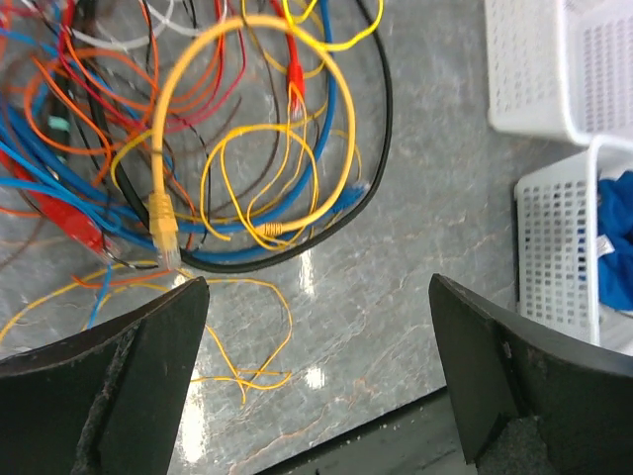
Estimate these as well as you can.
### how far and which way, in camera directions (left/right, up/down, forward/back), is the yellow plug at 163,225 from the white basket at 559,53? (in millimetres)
Left 318 millimetres, down 171 millimetres, back 151 millimetres.

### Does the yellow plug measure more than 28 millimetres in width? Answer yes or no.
No.

